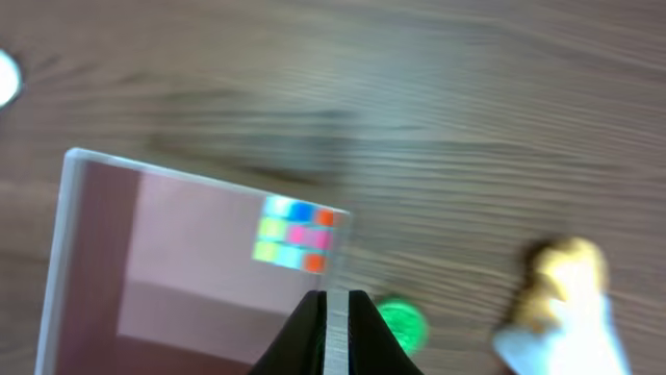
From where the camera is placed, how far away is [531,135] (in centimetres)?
31.0

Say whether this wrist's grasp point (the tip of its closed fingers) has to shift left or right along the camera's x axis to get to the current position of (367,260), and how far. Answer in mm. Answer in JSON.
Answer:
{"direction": "right", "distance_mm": 37}

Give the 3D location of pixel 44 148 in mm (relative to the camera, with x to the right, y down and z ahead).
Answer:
(-273, -36, 320)

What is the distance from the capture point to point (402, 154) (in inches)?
12.36

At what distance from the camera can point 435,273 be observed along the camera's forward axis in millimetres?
325

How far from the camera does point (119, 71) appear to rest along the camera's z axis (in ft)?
1.02

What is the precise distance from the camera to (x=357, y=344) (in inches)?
2.59

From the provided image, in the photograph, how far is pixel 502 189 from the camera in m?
0.32

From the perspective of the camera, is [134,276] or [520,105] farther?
[134,276]

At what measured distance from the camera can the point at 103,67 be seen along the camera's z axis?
1.022 feet

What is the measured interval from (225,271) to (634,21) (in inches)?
17.28

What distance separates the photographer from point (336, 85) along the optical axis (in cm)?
30.9

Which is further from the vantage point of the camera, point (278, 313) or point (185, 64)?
point (278, 313)

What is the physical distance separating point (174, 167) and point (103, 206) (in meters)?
0.07

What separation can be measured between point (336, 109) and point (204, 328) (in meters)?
0.25

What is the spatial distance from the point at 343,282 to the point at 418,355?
0.11 meters

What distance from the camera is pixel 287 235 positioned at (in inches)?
10.65

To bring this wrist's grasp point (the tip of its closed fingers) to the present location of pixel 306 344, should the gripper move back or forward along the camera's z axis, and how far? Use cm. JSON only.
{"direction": "back", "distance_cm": 3.0}

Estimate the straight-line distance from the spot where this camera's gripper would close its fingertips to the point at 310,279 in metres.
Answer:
0.24

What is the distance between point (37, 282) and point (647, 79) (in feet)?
2.00

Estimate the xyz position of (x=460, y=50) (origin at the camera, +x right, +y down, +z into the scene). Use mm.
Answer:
(118, -123, 304)

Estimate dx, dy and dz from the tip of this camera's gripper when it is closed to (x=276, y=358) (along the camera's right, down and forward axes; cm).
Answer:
(-0.9, -0.5, -3.6)

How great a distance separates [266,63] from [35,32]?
21.6cm

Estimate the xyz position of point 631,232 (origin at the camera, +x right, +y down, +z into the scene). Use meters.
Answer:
(0.286, 0.044, 0.318)
